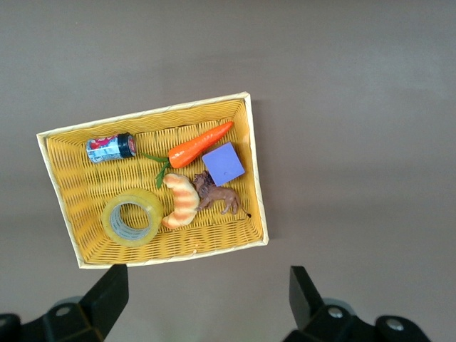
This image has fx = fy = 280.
A grasp on the tape at (129,236) requires a jaw opening of about 4.2 inches.
